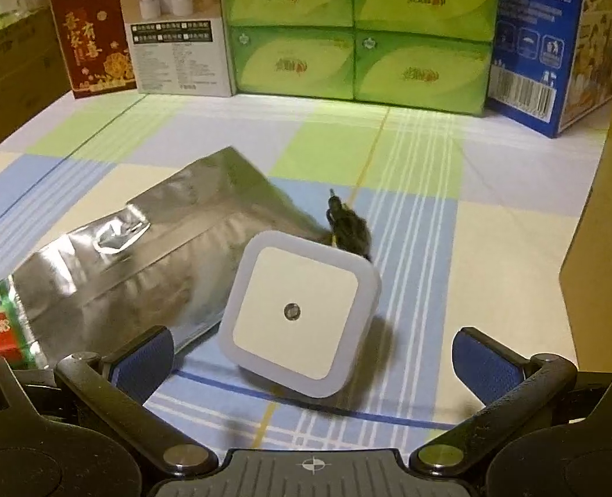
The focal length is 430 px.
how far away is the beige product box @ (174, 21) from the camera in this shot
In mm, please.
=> 405 millimeters or so.
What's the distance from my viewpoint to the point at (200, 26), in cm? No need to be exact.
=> I'd say 40 centimeters.
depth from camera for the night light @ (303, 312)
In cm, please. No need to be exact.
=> Looks like 19 centimeters.
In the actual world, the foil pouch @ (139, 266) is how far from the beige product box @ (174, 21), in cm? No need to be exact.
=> That's roughly 33 centimeters.
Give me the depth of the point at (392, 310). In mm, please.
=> I'd say 235 millimeters.
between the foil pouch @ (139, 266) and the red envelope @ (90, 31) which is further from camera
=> I'd go with the red envelope.
